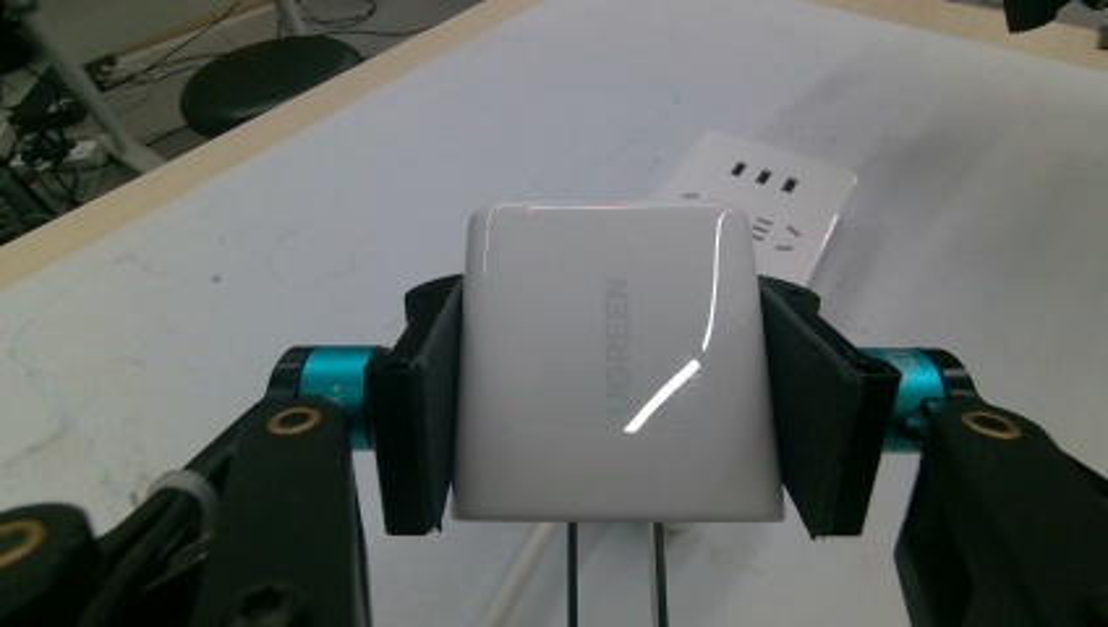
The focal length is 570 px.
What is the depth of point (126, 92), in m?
1.756
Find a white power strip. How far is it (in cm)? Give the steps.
Pixel: (790, 189)
Edges: (683, 163), (829, 234)
Size in pixels = √((829 - 683)² + (234 - 163)²) = 162 px
Physical size ≈ 8.5 cm
Depth = focal length · physical size / size in pixels = 570 · 8.5 / 162 = 29.9 cm
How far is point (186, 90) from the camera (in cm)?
93.6
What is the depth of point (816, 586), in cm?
20.1
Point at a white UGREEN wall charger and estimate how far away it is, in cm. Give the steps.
Pixel: (618, 419)
Edges: (463, 363), (764, 363)
Size in pixels = 764 - 463 = 301 px
Physical size ≈ 4.9 cm
Depth = focal length · physical size / size in pixels = 570 · 4.9 / 301 = 9.3 cm
